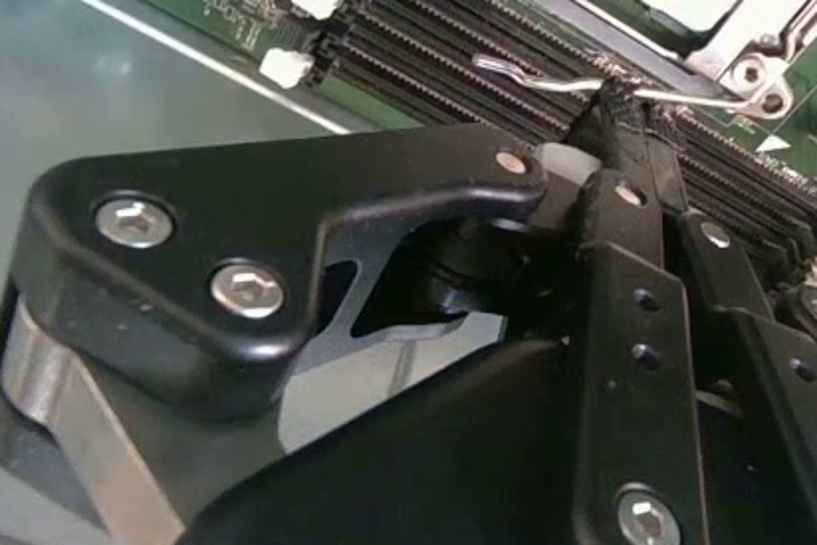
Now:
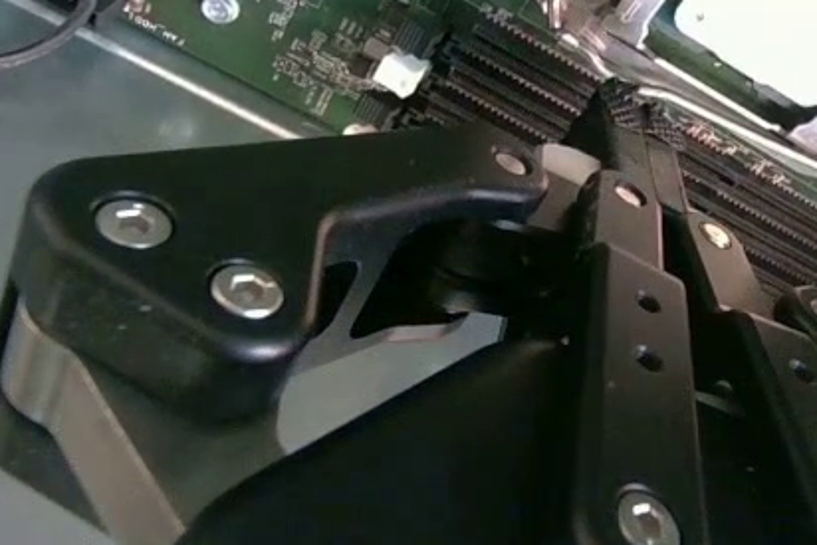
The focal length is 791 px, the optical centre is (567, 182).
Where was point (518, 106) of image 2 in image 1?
[431, 34]
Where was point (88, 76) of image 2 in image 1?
[23, 6]
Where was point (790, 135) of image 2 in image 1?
[686, 62]
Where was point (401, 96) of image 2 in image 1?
[319, 18]
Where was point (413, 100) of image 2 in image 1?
[330, 23]
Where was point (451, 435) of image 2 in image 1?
on the gripper
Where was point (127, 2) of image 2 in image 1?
out of view
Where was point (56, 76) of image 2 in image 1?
out of view
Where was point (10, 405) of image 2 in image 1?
on the gripper
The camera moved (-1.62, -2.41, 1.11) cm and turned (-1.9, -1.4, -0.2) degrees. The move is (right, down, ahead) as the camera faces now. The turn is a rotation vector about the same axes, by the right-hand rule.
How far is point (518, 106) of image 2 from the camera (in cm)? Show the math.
Match in image 1: (431, 34)
Lens distortion: small
Corrected for the turn = (431, 34) rotated by (1.9, 1.4, 0.2) degrees = (451, 7)
Disparity in y = 7 - 106 = -99 px
Pixels from centre = 7 - 182 = -175 px
Depth = (focal length × move down - pixels from centre × move ahead) / disparity = (791 × (-2.41) - (-175) × 1.11) / (-99) = (-1906.31 - (-194.25)) / (-99) = -1712.06 / (-99) = 17.3 cm
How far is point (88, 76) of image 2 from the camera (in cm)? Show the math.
Match in image 1: (23, 6)
Lens distortion: too large to triangulate
Depth ≈ 16.3 cm
